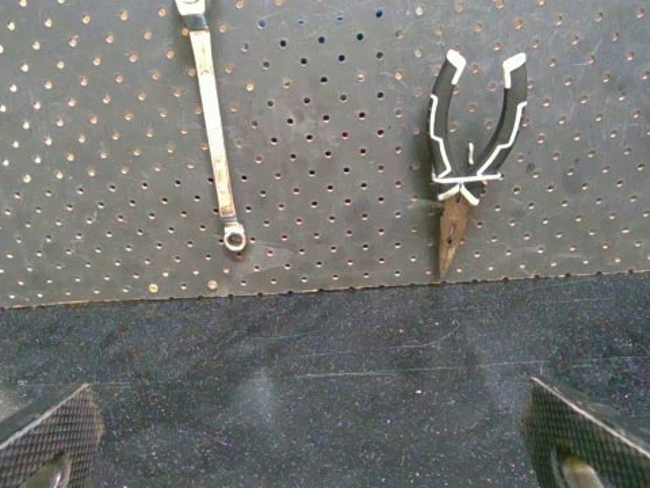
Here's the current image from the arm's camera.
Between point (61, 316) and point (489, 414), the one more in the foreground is point (489, 414).
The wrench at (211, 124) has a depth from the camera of 31 centimetres.
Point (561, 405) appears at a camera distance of 8 centimetres.
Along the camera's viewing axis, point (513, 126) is 28 centimetres out.
